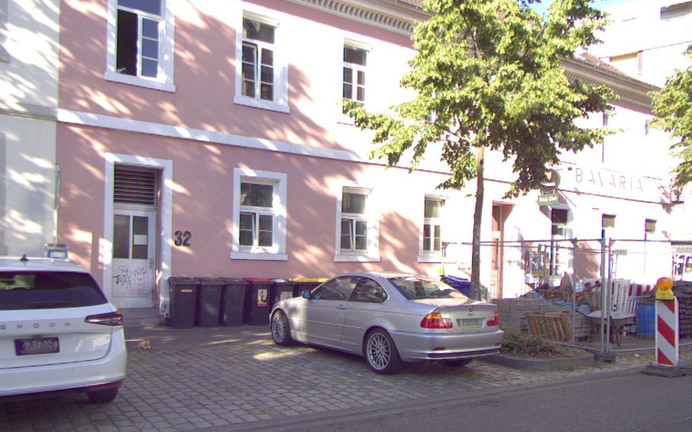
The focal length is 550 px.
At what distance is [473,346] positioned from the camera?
7496 millimetres

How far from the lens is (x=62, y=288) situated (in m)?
4.49

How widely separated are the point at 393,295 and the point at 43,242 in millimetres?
7254

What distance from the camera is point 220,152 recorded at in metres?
12.8

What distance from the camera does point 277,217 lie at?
1364 centimetres

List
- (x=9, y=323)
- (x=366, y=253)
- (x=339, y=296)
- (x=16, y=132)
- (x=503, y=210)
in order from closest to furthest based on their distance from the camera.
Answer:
(x=9, y=323)
(x=339, y=296)
(x=16, y=132)
(x=366, y=253)
(x=503, y=210)

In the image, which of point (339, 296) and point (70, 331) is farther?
point (339, 296)

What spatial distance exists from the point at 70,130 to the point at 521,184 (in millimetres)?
9243

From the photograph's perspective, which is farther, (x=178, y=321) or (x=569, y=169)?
(x=569, y=169)

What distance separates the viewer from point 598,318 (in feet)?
37.2

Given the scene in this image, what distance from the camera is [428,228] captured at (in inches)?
666

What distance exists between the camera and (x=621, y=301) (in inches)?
527

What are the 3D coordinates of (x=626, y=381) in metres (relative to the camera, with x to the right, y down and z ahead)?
(3.81, 2.19, 7.77)

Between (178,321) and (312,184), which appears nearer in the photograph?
(178,321)

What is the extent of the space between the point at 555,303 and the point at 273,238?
6.55m

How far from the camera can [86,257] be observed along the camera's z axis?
35.6ft

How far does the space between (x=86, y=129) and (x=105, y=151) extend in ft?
1.89

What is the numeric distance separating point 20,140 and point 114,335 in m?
7.37

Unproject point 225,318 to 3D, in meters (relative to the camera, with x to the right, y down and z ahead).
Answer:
(-2.72, 2.22, 11.96)

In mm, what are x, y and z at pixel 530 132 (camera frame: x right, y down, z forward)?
(3340, -1441, 10564)

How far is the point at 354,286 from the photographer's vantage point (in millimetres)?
8358

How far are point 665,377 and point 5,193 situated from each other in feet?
38.1

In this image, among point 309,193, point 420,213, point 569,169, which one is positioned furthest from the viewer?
point 569,169
